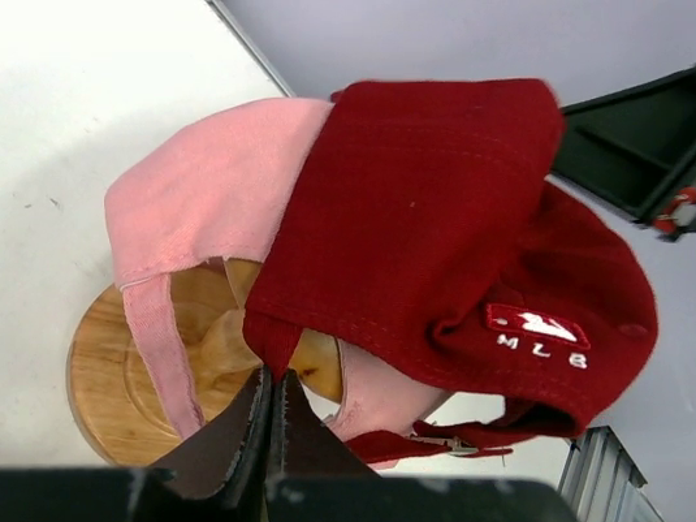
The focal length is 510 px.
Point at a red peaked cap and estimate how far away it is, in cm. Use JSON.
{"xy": [427, 247], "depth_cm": 14.1}
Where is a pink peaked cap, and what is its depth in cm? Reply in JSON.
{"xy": [204, 198], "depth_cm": 17.9}
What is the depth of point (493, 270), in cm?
15.1
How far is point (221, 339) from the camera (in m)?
0.295
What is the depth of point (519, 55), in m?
0.432
